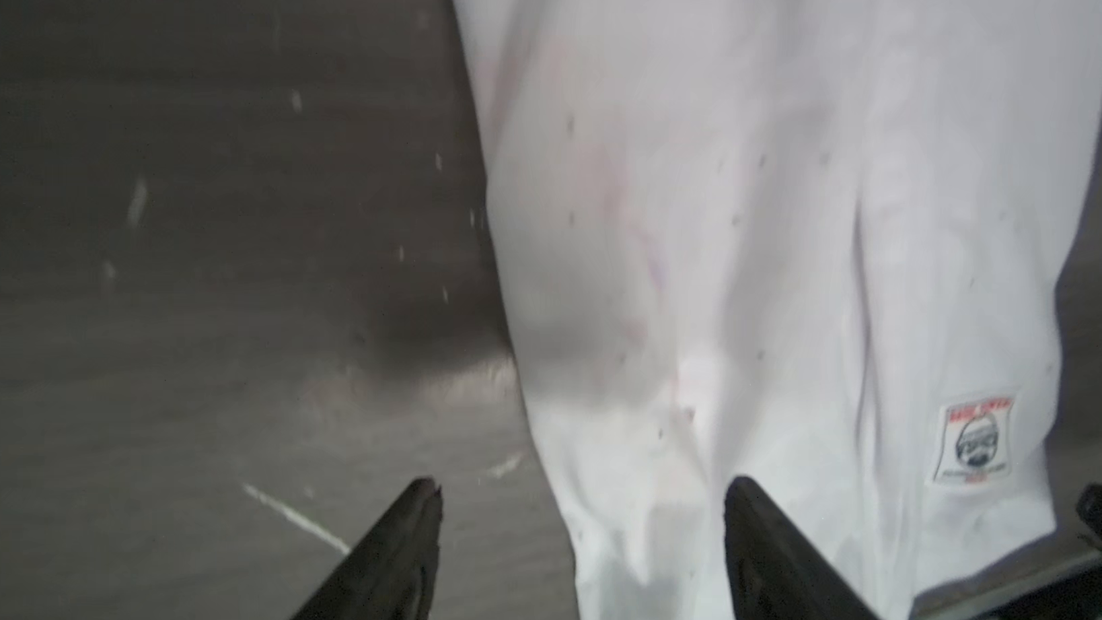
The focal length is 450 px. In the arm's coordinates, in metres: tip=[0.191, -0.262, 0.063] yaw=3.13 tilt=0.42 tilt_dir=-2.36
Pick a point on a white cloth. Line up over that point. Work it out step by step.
White cloth: pixel (787, 62)
Going straight down, the gripper lands at: (519, 398)
Gap right in the image ≈ 0.074 m
Gap up in the image ≈ 0.093 m
Image right, in the arm's axes = (cos(yaw), sin(yaw)) = (cos(3.13), sin(3.13)) = (-1.000, 0.012)
Image up, in the arm's axes = (-sin(yaw), cos(yaw)) = (-0.012, -1.000)
Move = gap right × image right + gap up × image up = 0.074 × (-1.000, 0.012) + 0.093 × (-0.012, -1.000) = (-0.075, -0.092) m
New position = tip + move = (0.191, -0.262) + (-0.075, -0.092) = (0.116, -0.354) m
Length of the move = √((-0.075)² + (-0.092)²) = 0.119 m
Lined up before moving (within 0.02 m)? 0.119 ≥ 0.02, so no
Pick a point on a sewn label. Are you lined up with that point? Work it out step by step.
Sewn label: pixel (975, 422)
Going straight down, the gripper lands at: (519, 398)
Gap right in the image ≈ 0.177 m
Gap up in the image ≈ -0.027 m
Image right, in the arm's axes = (cos(yaw), sin(yaw)) = (cos(3.13), sin(3.13)) = (-1.000, 0.012)
Image up, in the arm's axes = (-sin(yaw), cos(yaw)) = (-0.012, -1.000)
Move = gap right × image right + gap up × image up = 0.177 × (-1.000, 0.012) + (-0.027) × (-0.012, -1.000) = (-0.177, 0.029) m
New position = tip + move = (0.191, -0.262) + (-0.177, 0.029) = (0.014, -0.233) m
Length of the move = √((-0.177)² + 0.029²) = 0.179 m
Lined up (within 0.02 m)? 0.179 ≥ 0.02, so no
